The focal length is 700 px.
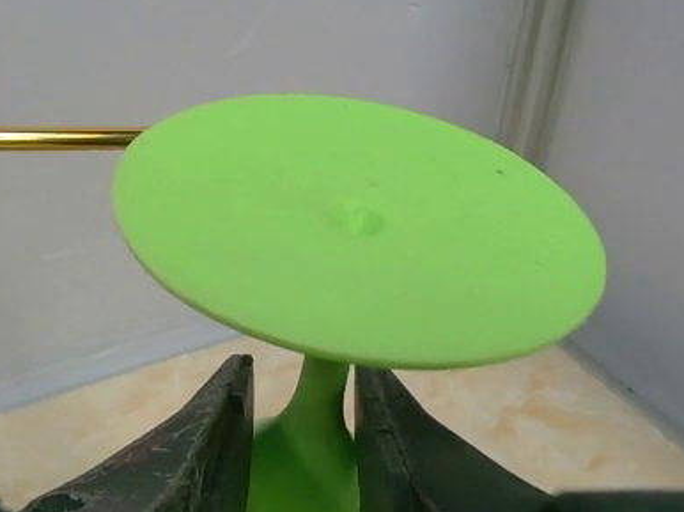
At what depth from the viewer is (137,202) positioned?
0.340ft

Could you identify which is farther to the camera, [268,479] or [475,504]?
[268,479]

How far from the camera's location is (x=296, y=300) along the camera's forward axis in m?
0.093

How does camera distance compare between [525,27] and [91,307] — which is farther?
[525,27]

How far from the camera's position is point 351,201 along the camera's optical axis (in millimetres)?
113

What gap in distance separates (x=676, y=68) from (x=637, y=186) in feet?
0.287

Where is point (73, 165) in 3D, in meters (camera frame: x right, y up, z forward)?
(-0.160, 0.054, 0.411)

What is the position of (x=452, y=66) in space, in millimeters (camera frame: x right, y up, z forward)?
(83, 142, 528)

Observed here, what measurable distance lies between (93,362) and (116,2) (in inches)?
9.36

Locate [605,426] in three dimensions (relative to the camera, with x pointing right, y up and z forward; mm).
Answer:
(175, -113, 462)

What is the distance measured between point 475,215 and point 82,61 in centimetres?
33.3

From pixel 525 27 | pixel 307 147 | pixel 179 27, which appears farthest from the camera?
pixel 525 27

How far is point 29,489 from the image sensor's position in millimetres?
385

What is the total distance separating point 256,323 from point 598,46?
0.496 m

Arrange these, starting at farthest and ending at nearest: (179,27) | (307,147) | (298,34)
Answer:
1. (298,34)
2. (179,27)
3. (307,147)

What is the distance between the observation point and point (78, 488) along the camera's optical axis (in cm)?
8.1

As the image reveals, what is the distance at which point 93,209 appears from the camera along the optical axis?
43.1 cm

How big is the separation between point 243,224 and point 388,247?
0.022 meters

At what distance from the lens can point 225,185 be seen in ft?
0.364

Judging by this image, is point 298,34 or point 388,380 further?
point 298,34

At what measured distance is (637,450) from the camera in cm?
44.6

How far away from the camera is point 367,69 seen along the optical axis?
1.606ft

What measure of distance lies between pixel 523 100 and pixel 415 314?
0.504m
